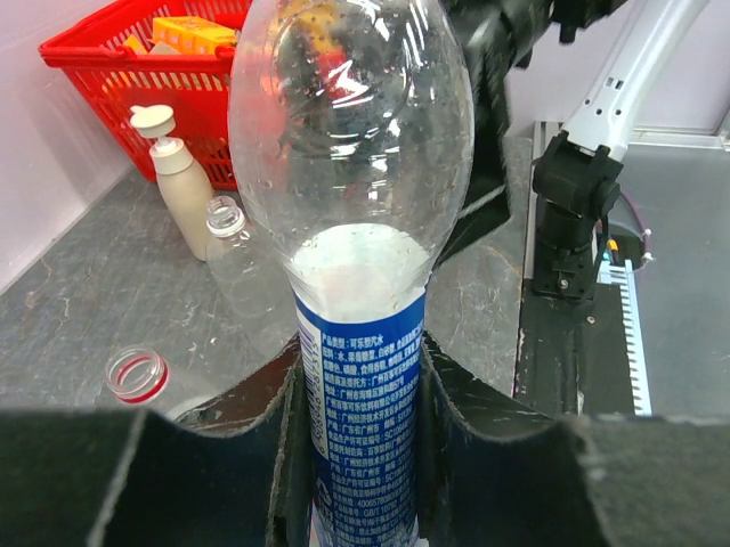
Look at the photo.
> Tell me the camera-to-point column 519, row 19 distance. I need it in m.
0.245
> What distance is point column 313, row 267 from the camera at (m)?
0.086
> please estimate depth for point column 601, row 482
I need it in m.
0.031
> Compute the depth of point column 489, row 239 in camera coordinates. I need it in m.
0.612
